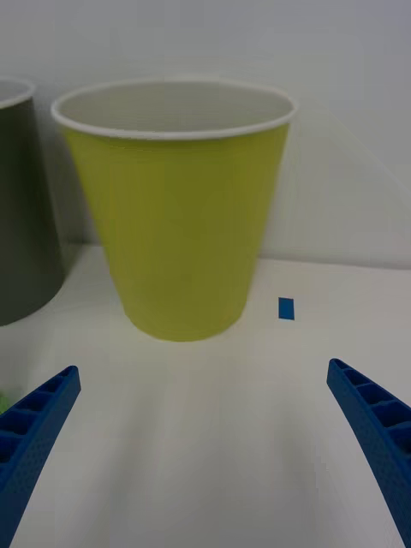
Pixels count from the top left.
- Find the distance between the light green bin at x=176, y=214 and the camera.
(A) 1.080m
(B) 0.261m
(C) 0.128m
(D) 0.531m
- B
- the point at x=101, y=437 vs the gray bin at x=22, y=205, which is further away
(A) the gray bin at x=22, y=205
(B) the point at x=101, y=437
- A
- Which of the point at x=389, y=235 and the point at x=354, y=130 is at the front, depth-wise?
(A) the point at x=389, y=235
(B) the point at x=354, y=130
- B
